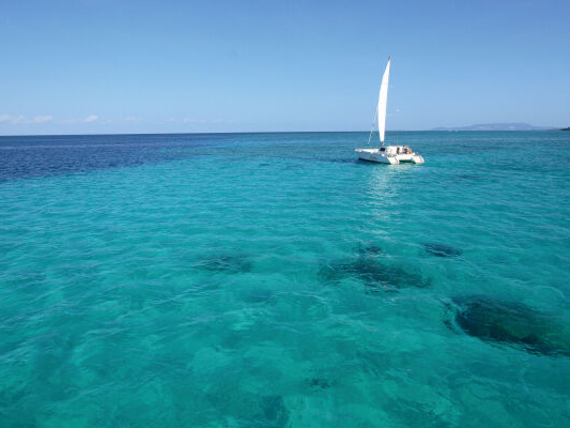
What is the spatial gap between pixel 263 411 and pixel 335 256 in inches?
281

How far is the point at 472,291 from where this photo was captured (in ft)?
31.0

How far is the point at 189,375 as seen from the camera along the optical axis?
263 inches

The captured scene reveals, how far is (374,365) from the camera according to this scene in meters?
6.80

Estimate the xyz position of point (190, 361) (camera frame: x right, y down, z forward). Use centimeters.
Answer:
(-207, 324, 706)

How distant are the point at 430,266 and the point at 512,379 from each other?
203 inches

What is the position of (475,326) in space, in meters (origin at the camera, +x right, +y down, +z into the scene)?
(4.80, 2.84, 7.88)

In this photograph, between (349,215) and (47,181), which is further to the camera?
(47,181)

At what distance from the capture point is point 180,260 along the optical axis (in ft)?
39.7

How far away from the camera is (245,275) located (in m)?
10.9

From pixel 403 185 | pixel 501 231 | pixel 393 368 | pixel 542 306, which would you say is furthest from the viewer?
pixel 403 185

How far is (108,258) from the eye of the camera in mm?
12392

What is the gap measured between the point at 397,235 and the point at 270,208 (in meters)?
8.37

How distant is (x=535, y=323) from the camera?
7.87 meters

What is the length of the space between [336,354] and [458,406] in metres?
2.47

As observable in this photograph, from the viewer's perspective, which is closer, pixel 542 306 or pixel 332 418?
pixel 332 418

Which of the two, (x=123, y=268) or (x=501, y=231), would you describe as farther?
(x=501, y=231)

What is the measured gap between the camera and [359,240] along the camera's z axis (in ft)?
45.6

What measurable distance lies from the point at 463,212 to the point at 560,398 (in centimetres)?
1353

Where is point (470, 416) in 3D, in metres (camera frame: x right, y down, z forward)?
(3.25, 3.55, 5.49)

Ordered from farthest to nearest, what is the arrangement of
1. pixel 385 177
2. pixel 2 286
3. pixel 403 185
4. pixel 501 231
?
pixel 385 177
pixel 403 185
pixel 501 231
pixel 2 286

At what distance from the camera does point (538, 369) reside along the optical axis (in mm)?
6462

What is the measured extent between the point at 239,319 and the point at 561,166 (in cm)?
4385
